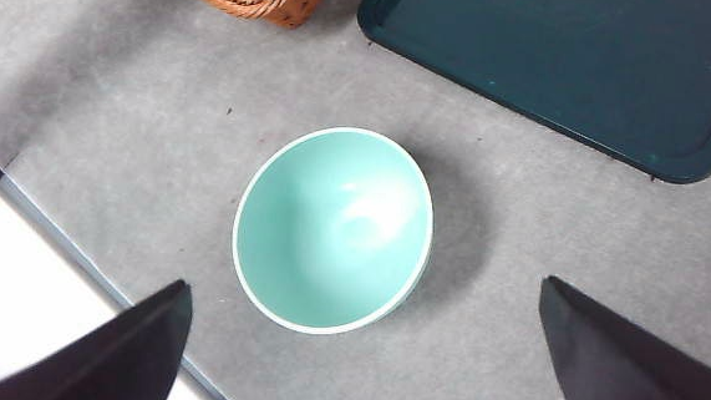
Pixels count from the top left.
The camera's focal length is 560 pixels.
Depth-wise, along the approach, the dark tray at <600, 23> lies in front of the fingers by 0.275 metres.
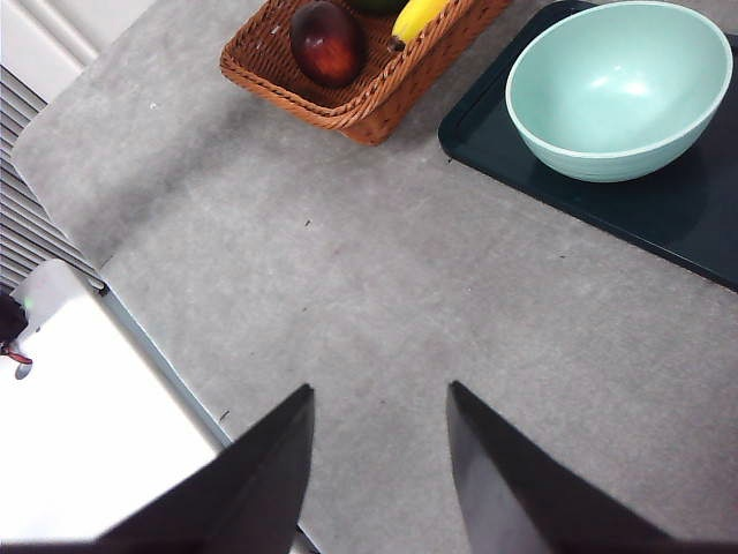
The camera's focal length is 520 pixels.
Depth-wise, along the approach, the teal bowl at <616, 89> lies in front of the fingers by 0.271 metres.
